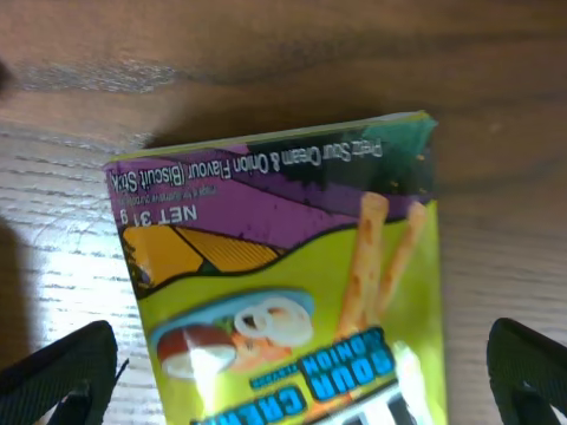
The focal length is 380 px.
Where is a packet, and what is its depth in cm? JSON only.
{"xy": [278, 222], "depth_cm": 8.7}
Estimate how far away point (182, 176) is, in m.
0.086
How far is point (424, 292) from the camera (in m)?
0.094
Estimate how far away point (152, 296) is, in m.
0.088
